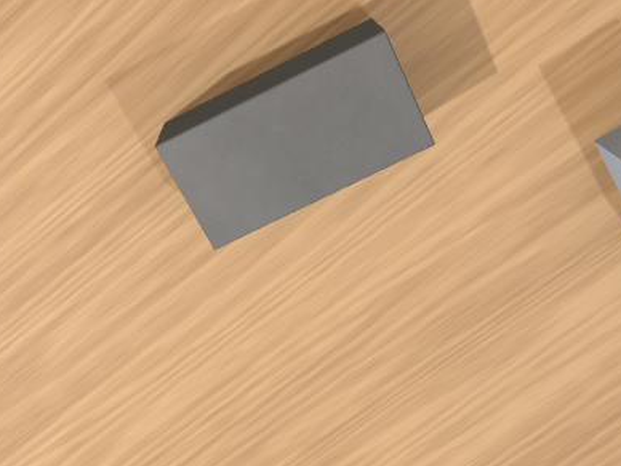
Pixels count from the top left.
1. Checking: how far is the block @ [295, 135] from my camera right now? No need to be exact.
295 millimetres
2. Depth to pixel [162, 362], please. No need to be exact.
366 millimetres
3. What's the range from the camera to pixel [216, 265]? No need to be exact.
351 millimetres
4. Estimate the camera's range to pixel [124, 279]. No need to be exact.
350 millimetres
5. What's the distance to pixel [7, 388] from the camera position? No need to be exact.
366 millimetres
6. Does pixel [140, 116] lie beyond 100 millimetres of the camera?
yes
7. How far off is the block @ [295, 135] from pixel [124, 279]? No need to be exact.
107 millimetres
